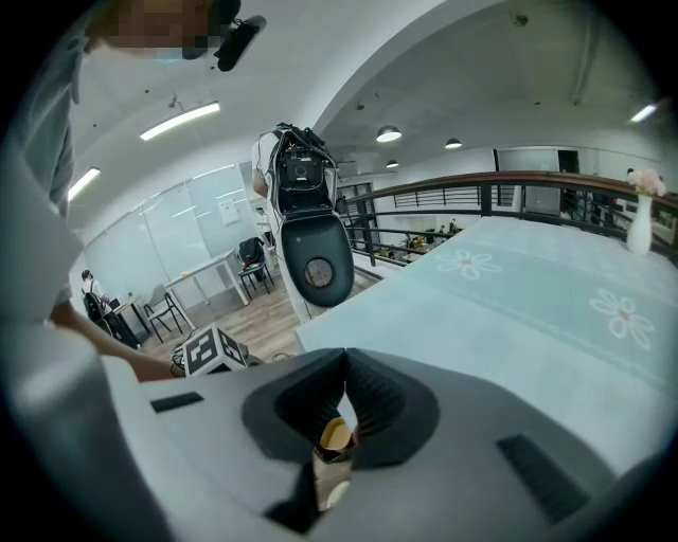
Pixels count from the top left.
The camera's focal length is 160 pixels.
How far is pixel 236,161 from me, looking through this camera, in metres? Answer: I'd say 2.506 metres.
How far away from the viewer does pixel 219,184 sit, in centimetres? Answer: About 252.6 centimetres.
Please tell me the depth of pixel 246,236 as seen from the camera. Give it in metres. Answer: I'd estimate 3.008 metres.
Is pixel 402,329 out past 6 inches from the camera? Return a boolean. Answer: true
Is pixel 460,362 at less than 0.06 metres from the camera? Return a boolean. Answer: false
